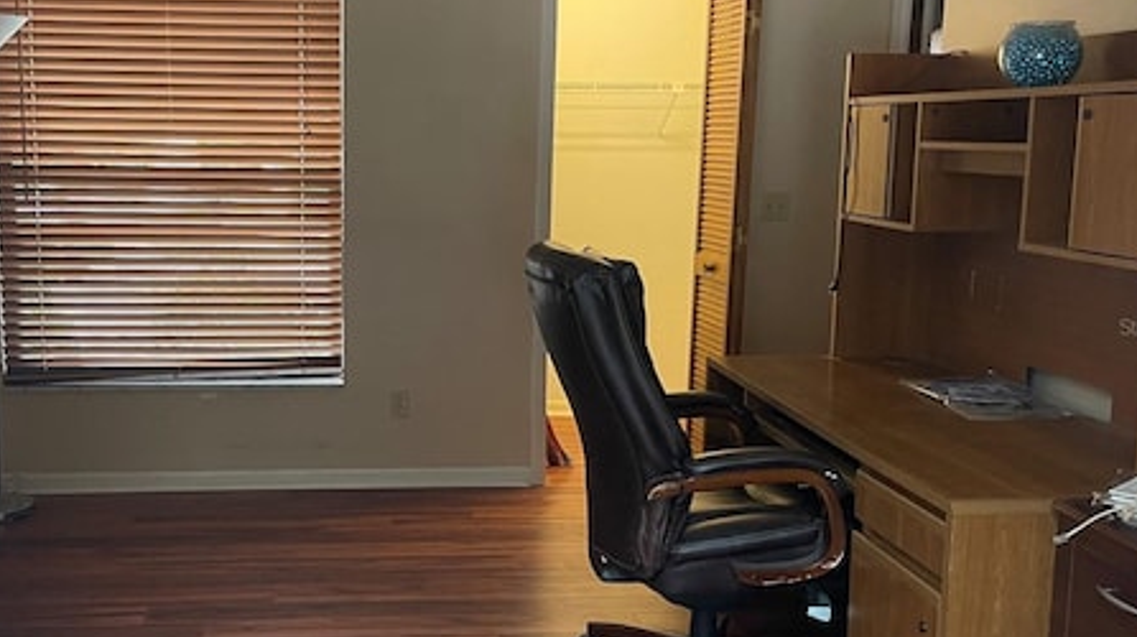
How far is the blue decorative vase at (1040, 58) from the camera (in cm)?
261.9
